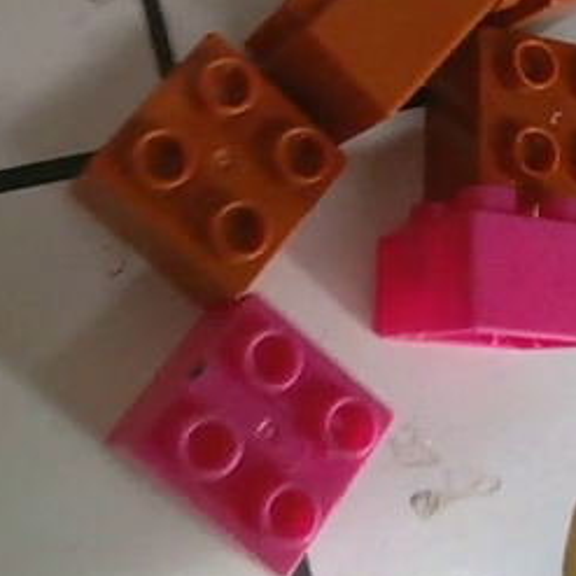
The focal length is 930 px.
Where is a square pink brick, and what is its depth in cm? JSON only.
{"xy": [250, 432], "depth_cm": 14.0}
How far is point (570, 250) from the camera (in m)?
0.149
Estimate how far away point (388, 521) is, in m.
0.164
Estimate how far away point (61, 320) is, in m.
0.153
